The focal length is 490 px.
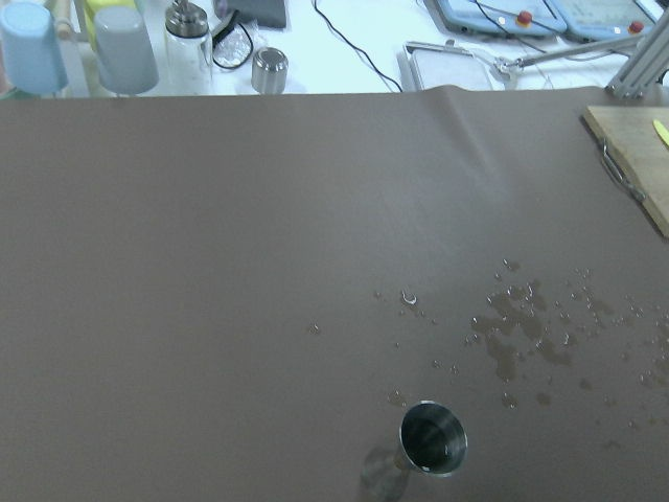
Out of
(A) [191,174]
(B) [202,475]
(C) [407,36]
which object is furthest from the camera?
(C) [407,36]

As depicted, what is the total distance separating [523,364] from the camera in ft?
1.638

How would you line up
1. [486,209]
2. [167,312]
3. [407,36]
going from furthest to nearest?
[407,36] > [486,209] > [167,312]

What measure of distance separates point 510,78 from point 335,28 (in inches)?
14.03

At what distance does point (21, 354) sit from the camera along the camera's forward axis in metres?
0.403

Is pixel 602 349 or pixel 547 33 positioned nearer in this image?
pixel 602 349

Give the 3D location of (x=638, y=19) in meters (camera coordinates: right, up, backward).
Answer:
(0.737, 0.570, -1.173)

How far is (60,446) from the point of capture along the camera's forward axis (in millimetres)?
372

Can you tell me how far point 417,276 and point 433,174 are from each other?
0.162m

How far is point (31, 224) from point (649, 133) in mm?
848

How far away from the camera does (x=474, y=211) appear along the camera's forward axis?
60.4 cm

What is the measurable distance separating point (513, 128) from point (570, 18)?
592 mm

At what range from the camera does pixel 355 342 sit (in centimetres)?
47.4

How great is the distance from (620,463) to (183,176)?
1.744 ft

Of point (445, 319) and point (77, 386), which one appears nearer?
point (77, 386)

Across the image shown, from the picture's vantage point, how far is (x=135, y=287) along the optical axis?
457mm

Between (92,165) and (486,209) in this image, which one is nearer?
(92,165)

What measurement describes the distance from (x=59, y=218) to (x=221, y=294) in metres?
0.178

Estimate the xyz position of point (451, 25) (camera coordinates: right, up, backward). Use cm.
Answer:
(24.1, 47.5, -101.1)

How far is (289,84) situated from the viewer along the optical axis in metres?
0.825

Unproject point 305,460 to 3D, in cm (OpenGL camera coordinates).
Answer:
(-2.4, -17.2, -40.4)

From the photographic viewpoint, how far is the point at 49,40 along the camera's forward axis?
55.2 cm

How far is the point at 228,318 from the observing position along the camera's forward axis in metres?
0.460
